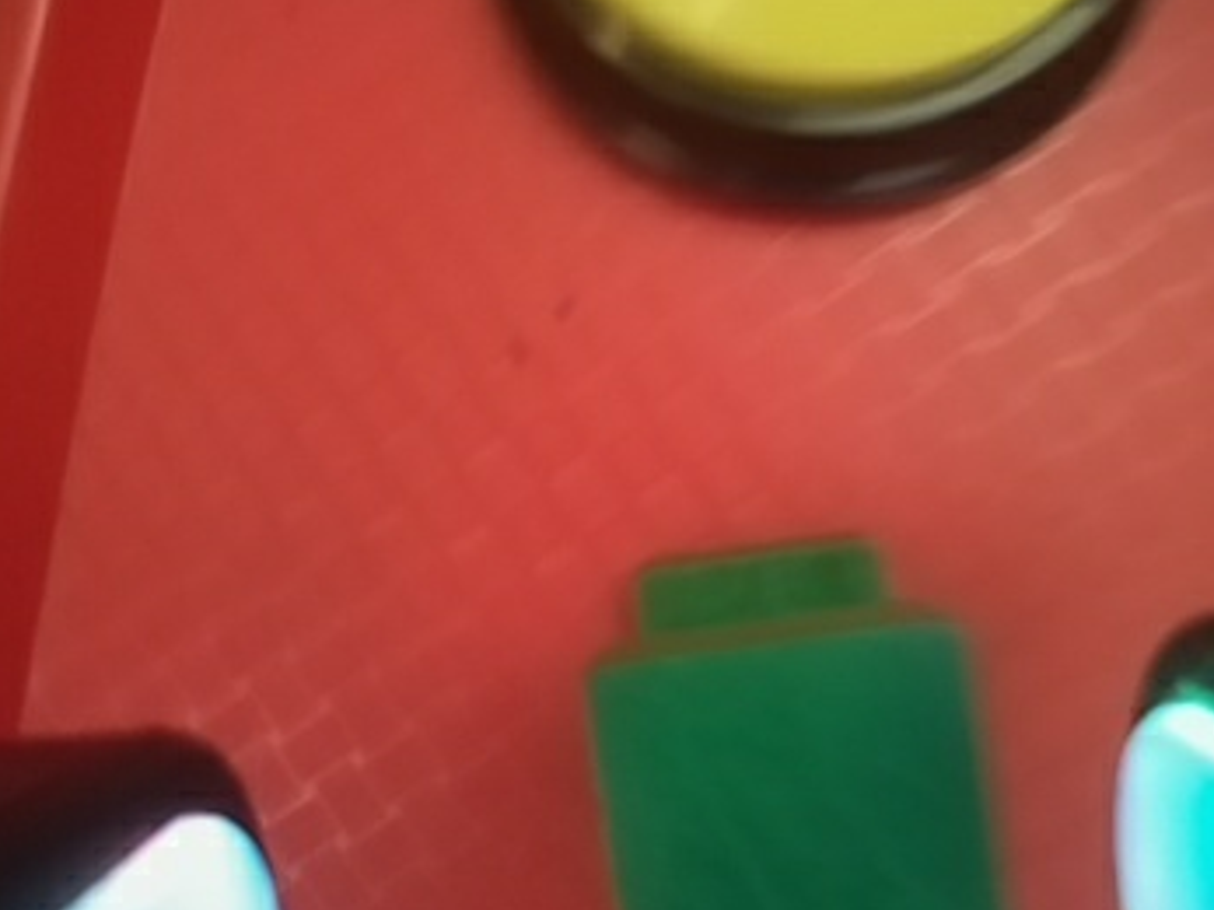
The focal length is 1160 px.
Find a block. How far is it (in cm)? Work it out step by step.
Location: (795, 806)
Edge pixels: (604, 807), (983, 760)
Size in the image = sqrt((983 - 604)^2 + (807 - 760)^2) = 382 px
Real size: about 2.8 cm
Depth = focal length * real size / size in the image = 1160 * 2.8 / 382 = 8.5 cm
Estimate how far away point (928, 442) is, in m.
0.14
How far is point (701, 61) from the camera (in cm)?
12.0
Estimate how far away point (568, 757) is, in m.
0.14
